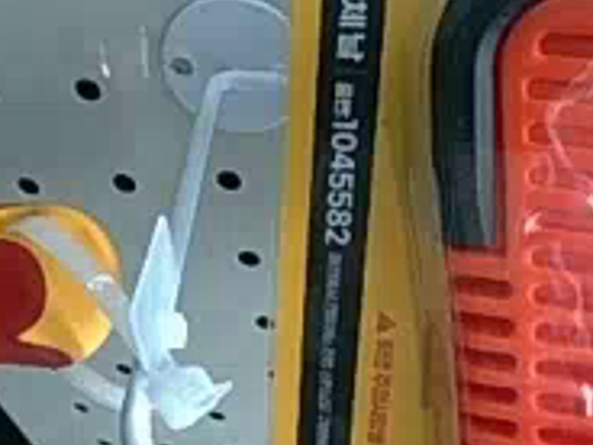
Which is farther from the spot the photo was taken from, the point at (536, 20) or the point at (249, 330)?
The point at (249, 330)

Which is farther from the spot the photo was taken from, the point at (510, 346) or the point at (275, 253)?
The point at (275, 253)

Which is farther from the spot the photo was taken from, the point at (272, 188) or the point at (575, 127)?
The point at (272, 188)

